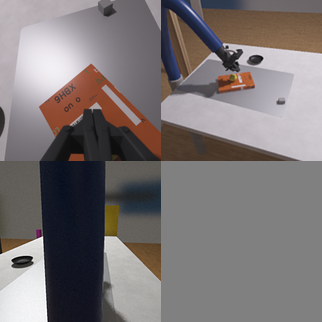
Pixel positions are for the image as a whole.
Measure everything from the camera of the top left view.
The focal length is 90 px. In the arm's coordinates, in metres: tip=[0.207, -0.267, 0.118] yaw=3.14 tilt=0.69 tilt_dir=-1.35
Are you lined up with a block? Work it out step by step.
Block: at (105, 6)
Where the gripper would land if lowered vertically: (95, 113)
Offset right in the image ≈ 0.035 m
Offset up in the image ≈ 0.255 m
Image right, in the arm's axes = (cos(yaw), sin(yaw)) = (cos(3.14), sin(3.14)) = (-1.000, 0.002)
Image up, in the arm's axes = (-sin(yaw), cos(yaw)) = (-0.002, -1.000)
Move = offset right * image right + offset up * image up = 0.035 * (-1.000, 0.002) + 0.255 * (-0.002, -1.000) = (-0.036, -0.255) m
New position = tip + move = (0.207, -0.267) + (-0.036, -0.255) = (0.171, -0.522) m
Distance to move = sqrt((-0.036)^2 + (-0.255)^2) = 0.258 m
Lined up (within 0.02 m)? 0.258 >= 0.02, so no
